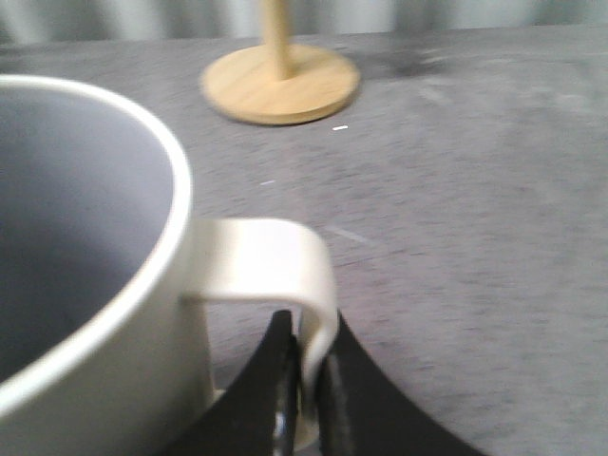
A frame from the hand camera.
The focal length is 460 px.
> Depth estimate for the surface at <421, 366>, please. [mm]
From the lens, the surface at <421, 366> is about 186 mm away.
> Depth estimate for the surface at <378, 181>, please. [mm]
From the lens, the surface at <378, 181> is about 283 mm away.
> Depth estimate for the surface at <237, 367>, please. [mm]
From the lens, the surface at <237, 367> is about 191 mm away.
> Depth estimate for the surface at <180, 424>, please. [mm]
From the lens, the surface at <180, 424> is about 97 mm away.
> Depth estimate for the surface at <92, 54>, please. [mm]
From the lens, the surface at <92, 54> is about 485 mm away.
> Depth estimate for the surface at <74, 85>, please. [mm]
From the lens, the surface at <74, 85> is about 91 mm away.
